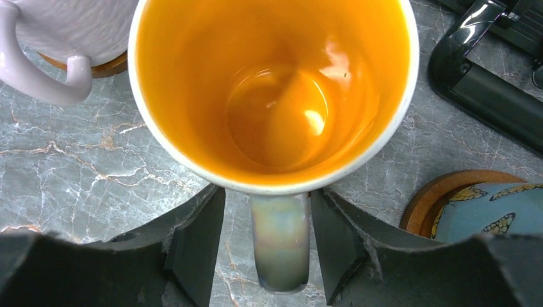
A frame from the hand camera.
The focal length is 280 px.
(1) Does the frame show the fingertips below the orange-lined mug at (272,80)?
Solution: yes
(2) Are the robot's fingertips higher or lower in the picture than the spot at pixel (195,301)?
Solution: higher
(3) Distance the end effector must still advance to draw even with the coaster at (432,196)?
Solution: 1.7 centimetres
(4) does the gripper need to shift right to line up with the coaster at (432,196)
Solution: yes
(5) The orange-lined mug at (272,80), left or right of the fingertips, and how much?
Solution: right: 0.3 centimetres
